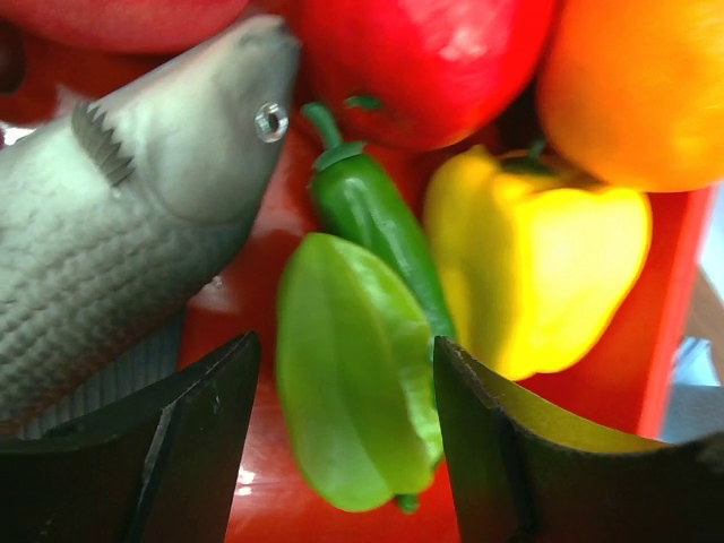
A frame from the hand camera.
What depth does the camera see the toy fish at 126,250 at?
Approximately 10.9 centimeters
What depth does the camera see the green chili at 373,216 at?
Approximately 14.7 centimeters
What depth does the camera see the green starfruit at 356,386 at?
Approximately 13.0 centimeters
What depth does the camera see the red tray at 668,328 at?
Approximately 16.3 centimeters
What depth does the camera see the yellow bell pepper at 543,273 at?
Approximately 14.7 centimeters
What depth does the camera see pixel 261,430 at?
Approximately 17.0 centimeters
